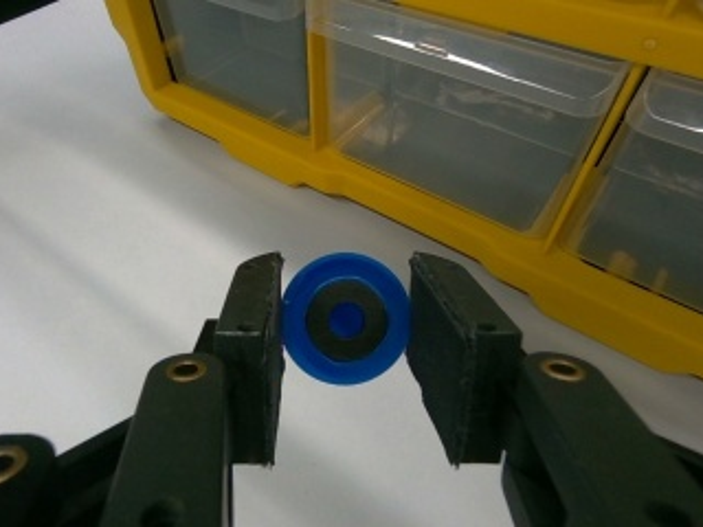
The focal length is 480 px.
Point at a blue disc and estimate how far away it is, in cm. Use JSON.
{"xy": [343, 268], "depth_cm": 8.8}
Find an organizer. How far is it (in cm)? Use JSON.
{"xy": [442, 108], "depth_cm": 19.4}
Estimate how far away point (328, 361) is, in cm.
8.8
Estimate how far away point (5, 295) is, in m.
0.230
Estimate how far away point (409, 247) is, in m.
0.234
